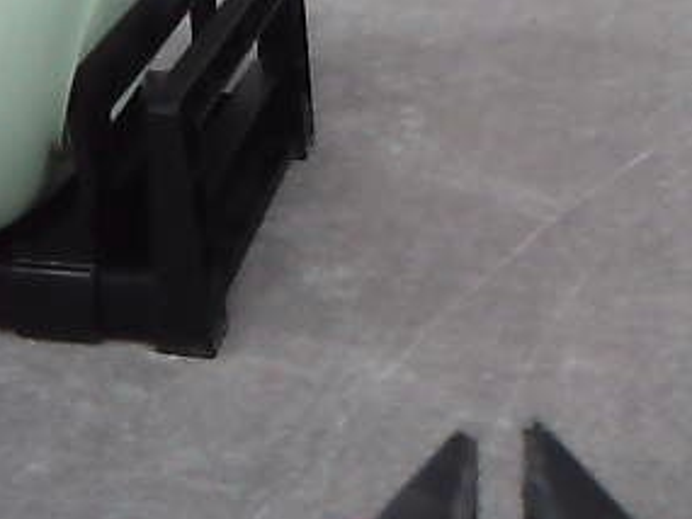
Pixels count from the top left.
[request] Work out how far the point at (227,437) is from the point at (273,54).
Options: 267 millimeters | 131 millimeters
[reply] 131 millimeters
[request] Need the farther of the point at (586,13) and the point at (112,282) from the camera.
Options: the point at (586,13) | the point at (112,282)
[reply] the point at (586,13)
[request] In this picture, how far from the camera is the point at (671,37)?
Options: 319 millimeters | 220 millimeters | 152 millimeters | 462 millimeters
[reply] 462 millimeters
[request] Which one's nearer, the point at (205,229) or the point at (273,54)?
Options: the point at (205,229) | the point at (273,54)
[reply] the point at (205,229)
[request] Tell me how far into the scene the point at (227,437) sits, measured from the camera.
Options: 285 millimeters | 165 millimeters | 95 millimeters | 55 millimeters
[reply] 285 millimeters
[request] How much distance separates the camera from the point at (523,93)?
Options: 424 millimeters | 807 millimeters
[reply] 424 millimeters
